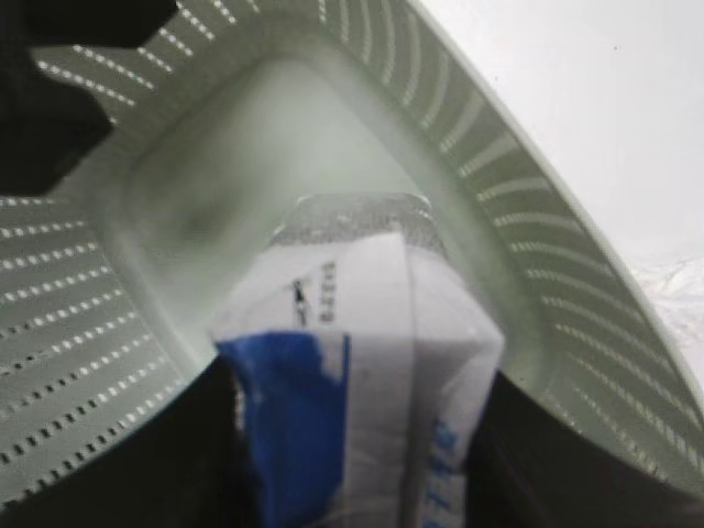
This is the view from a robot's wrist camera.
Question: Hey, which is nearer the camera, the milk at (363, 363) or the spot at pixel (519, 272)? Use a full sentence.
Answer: Between the spot at pixel (519, 272) and the milk at (363, 363), the nearer to the camera turns out to be the milk at (363, 363).

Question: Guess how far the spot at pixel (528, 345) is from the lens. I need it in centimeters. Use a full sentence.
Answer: From the viewpoint of this photo, the spot at pixel (528, 345) is 25.8 cm away.

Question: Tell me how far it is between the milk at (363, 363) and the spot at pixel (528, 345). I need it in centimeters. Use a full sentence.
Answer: The real-world distance between the milk at (363, 363) and the spot at pixel (528, 345) is approximately 20.0 cm.

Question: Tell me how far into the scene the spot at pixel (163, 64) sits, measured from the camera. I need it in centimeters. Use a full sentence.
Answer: The camera sees the spot at pixel (163, 64) at a depth of 24.5 cm.

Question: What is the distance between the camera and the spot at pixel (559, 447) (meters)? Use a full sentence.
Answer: The spot at pixel (559, 447) lies at roughly 0.071 m from the camera.

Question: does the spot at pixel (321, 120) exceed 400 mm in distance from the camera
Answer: no

